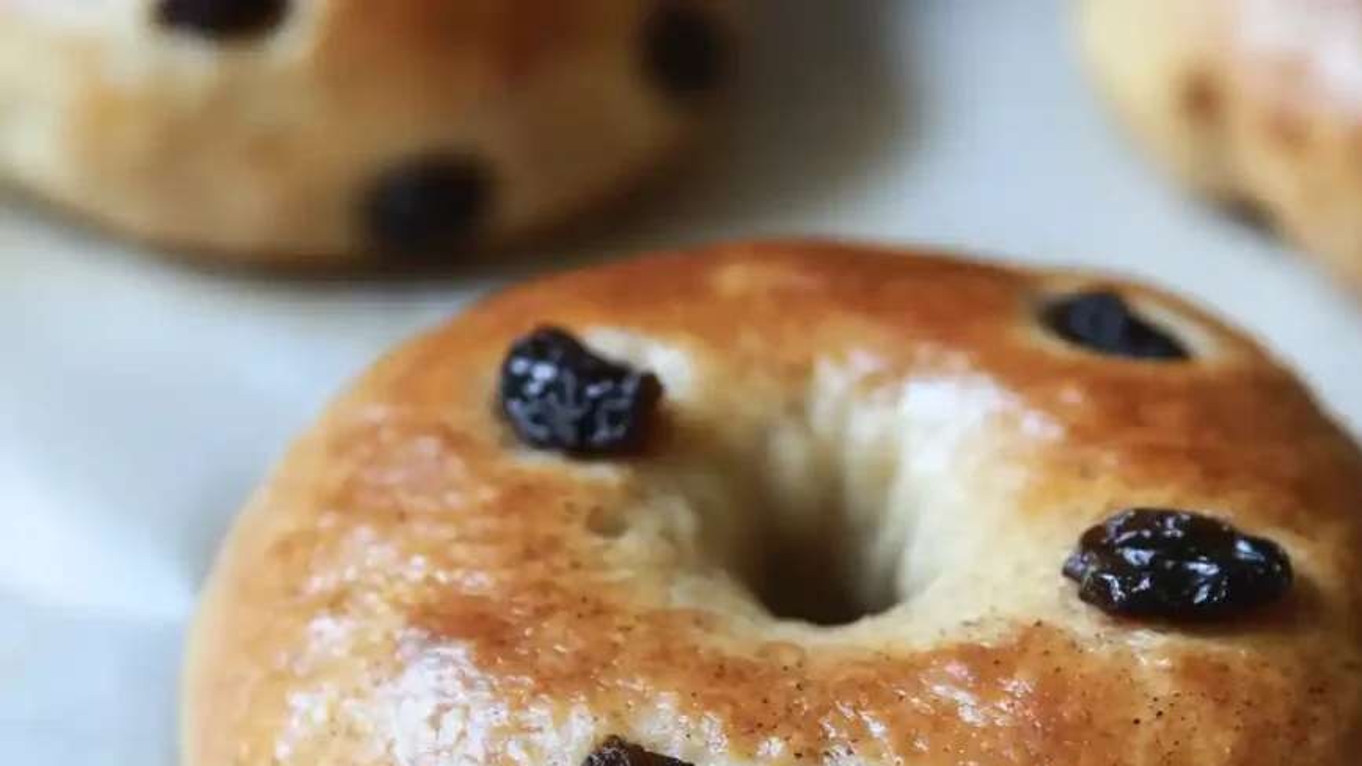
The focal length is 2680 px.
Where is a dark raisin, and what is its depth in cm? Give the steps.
Position in the image: (1177, 567)
Edges: (1067, 559), (1292, 575)
Size in the image = √((1292 - 1067)² + (575 - 559)²) = 226 px
True size ≈ 1.6 cm
Distance = focal length × true size / size in the image = 2680 × 1.6 / 226 = 19.0 cm
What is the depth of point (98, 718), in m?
0.220
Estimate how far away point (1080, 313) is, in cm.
21.8
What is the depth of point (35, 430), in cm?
24.7
